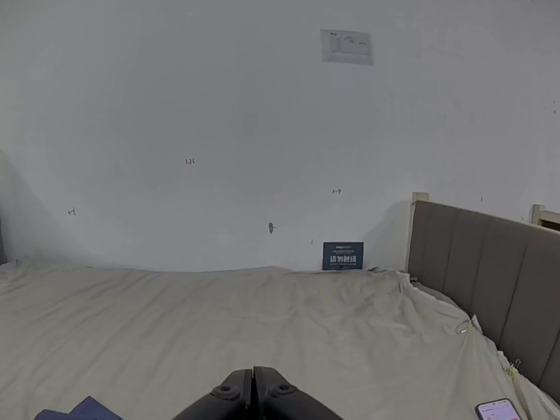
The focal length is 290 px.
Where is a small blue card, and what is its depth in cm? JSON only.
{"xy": [337, 253], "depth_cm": 121.0}
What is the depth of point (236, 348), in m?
0.628
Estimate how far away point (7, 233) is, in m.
1.307
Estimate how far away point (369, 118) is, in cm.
107.6
